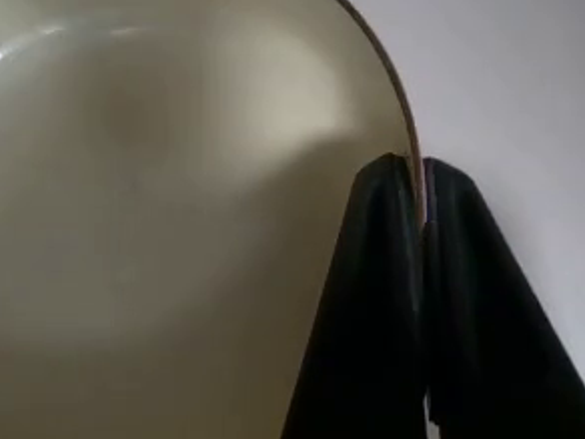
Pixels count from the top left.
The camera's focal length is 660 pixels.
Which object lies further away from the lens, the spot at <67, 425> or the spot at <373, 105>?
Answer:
The spot at <67, 425>.
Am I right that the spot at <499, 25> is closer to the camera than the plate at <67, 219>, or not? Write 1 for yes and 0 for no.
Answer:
1
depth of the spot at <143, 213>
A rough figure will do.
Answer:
153 mm.
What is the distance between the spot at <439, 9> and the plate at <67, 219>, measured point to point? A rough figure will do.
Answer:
96 mm.
